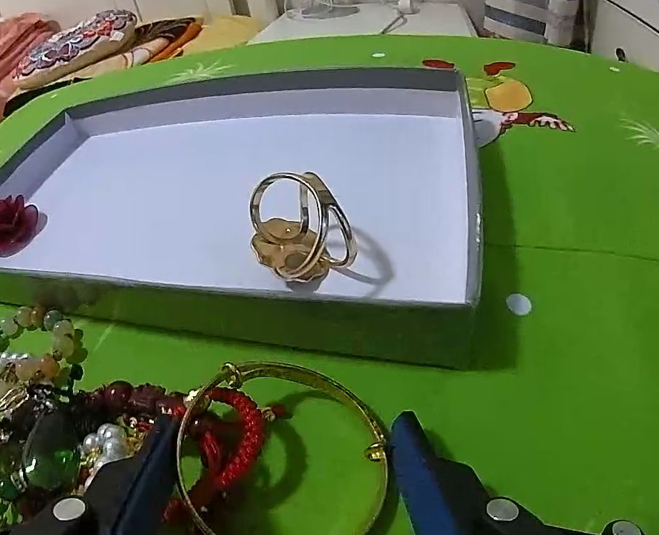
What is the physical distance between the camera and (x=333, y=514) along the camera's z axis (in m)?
0.108

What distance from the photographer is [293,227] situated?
0.173 meters

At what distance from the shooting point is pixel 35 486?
0.104 m

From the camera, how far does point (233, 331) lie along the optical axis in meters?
0.150

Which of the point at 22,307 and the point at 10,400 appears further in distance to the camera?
the point at 22,307

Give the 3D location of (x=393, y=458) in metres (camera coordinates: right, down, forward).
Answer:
(0.018, 0.050, 0.109)

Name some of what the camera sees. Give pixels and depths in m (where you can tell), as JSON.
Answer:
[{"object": "gold bangle", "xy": [282, 465]}, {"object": "red cord bracelet", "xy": [236, 429]}, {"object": "tray", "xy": [210, 318], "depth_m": 0.147}]

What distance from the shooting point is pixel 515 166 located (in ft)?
0.688

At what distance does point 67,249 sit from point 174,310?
10.4 centimetres

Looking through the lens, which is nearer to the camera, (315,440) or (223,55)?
(315,440)

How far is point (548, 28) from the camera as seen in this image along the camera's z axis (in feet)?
2.068

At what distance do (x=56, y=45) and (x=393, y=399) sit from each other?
1.208 meters

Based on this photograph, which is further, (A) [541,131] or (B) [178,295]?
(A) [541,131]

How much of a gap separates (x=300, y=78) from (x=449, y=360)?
193 millimetres

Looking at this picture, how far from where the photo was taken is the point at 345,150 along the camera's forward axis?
22.9 centimetres

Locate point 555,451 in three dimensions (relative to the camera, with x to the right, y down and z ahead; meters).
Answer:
(0.069, 0.052, 0.112)

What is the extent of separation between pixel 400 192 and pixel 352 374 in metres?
0.094

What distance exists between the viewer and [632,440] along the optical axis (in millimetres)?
108
